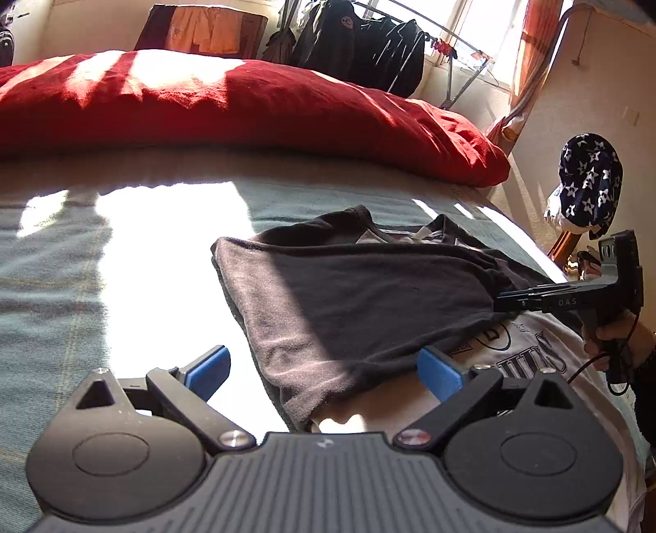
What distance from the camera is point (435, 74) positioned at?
215.2cm

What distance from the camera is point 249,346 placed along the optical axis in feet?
0.68

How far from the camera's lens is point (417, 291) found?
31.1 centimetres

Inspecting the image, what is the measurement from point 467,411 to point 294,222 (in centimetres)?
31.3

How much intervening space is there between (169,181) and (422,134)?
562 millimetres

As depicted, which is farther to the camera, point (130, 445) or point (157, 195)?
point (157, 195)

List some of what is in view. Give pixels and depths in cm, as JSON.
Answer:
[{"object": "rack", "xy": [449, 80], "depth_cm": 197.2}, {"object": "long red pillow", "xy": [246, 107], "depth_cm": 43.9}]

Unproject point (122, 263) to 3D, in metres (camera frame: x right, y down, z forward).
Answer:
(-0.180, -0.012, 0.230)

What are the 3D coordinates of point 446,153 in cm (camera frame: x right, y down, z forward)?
(30.9, -31.5, 68.8)

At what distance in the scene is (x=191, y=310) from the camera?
0.711ft

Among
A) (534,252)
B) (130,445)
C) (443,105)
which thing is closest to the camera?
(130,445)

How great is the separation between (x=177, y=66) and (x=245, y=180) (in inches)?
12.96

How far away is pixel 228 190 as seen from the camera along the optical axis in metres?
0.37

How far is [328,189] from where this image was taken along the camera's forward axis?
46.2 cm

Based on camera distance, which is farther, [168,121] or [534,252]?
[534,252]

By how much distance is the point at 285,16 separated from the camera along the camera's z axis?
4.274ft

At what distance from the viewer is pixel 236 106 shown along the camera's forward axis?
0.43m

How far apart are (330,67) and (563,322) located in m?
1.32
